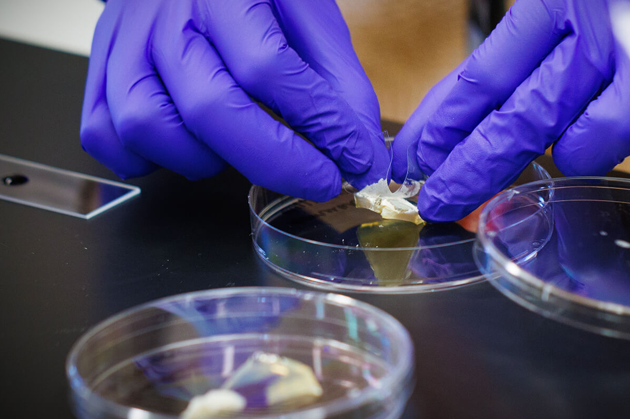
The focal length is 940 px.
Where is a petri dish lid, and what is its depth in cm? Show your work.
Position in the image: (218, 351)
Opposite edges: (68, 378), (413, 366)
Size in pixels = sqrt((413 - 68)^2 + (378 - 366)^2) = 345 px
True size: about 8.6 cm
Distance from the camera = focal length * true size / size in pixels = 940 * 8.6 / 345 = 23.4 cm
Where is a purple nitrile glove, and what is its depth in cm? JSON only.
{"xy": [602, 62], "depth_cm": 31.8}
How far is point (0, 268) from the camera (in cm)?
29.0
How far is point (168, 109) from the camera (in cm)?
32.9
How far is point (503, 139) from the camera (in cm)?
31.6
